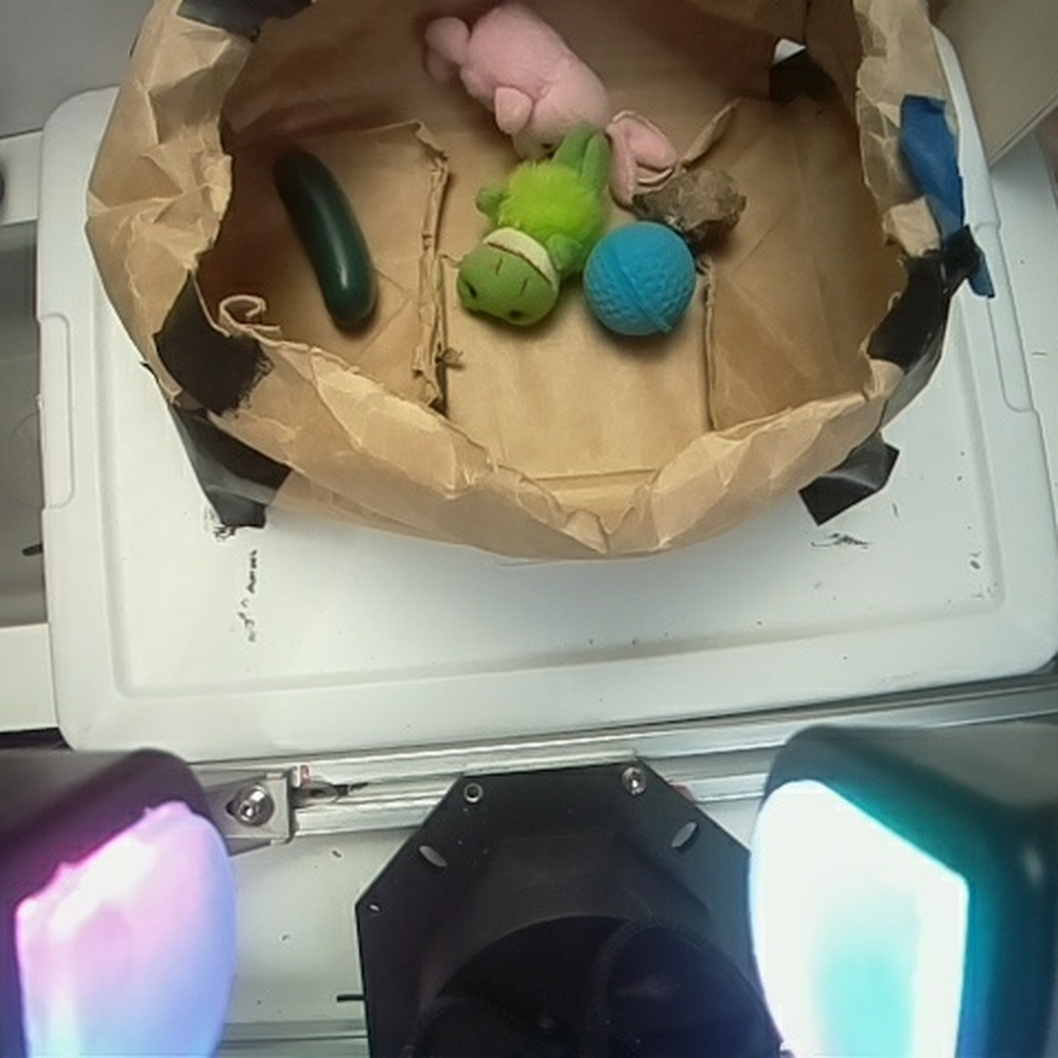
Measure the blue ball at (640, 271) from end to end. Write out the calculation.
Actual size: about 4.0 cm
Edge pixels: (640, 223), (640, 336)
Size in pixels = 336 - 223 = 113 px
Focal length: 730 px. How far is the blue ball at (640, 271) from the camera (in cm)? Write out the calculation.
Depth = focal length * actual size / size in pixels = 730 * 4.0 / 113 = 25.8 cm
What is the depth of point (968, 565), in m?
0.282
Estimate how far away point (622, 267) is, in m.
0.259
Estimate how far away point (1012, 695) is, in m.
0.280
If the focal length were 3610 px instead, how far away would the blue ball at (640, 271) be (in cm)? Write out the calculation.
Depth = focal length * actual size / size in pixels = 3610 * 4.0 / 113 = 127.8 cm
